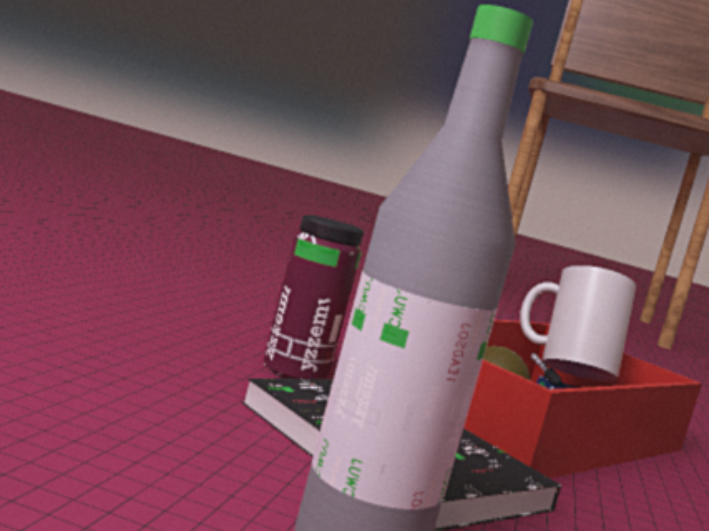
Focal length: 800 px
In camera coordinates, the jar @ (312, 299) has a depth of 70.9 centimeters.
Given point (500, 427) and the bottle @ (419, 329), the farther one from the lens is point (500, 427).
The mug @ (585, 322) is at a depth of 80.3 centimeters.
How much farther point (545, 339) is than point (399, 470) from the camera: 44.0 centimeters.
